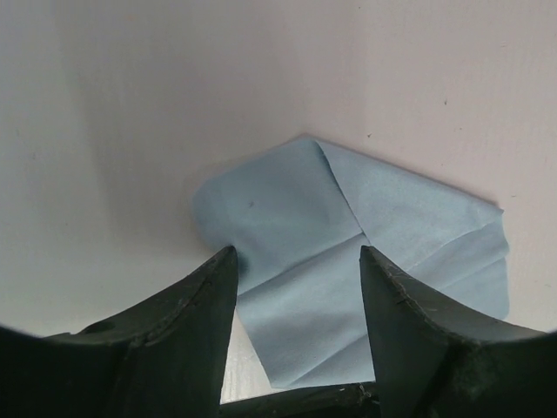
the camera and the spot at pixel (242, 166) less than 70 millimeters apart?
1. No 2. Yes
1
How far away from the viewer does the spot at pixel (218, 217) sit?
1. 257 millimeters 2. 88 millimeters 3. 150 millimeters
3
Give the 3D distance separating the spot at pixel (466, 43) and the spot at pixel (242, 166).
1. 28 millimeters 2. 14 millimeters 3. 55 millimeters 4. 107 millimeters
4
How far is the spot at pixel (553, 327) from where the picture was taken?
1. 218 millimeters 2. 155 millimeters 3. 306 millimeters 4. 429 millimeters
1
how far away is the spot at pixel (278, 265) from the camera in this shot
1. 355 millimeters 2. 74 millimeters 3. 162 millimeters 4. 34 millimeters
3
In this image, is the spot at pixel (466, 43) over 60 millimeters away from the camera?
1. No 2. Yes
2
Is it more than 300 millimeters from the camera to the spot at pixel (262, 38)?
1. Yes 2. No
2
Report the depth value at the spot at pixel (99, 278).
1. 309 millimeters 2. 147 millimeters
2
